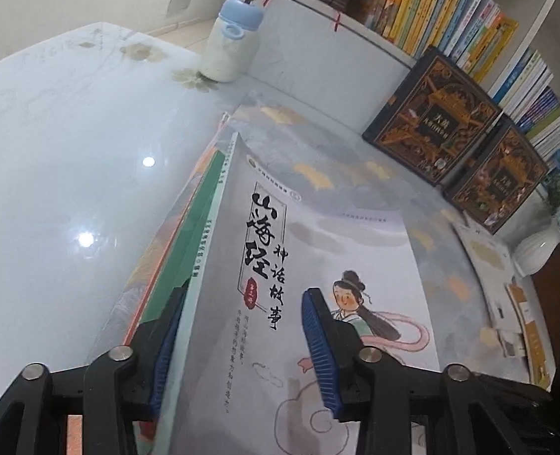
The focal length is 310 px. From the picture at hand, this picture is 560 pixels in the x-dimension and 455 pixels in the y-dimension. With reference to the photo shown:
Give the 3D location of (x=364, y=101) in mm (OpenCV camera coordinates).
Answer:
(164, -233, 524)

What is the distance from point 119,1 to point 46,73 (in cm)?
188.7

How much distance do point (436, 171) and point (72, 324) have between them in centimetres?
65.0

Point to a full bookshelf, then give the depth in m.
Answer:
[447,9], 0.403 m

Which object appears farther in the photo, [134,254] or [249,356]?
[134,254]

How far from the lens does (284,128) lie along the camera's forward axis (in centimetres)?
43.0

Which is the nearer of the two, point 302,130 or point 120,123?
point 120,123

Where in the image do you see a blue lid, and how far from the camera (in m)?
(241, 14), 0.360 m

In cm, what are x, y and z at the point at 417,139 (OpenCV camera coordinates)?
(27.0, -16.7, 53.5)

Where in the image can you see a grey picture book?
(313, 283)

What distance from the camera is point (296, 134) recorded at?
0.434 meters

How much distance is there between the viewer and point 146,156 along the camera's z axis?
0.264 meters

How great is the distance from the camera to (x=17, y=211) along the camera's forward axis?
6.46 inches

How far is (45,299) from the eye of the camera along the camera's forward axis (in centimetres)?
14.4

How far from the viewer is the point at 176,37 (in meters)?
2.373

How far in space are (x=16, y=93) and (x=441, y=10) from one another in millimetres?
695

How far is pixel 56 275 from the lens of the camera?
0.516 ft

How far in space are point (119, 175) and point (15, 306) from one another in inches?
5.65

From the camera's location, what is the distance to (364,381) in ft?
0.241

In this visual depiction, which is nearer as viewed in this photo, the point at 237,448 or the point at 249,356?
the point at 237,448
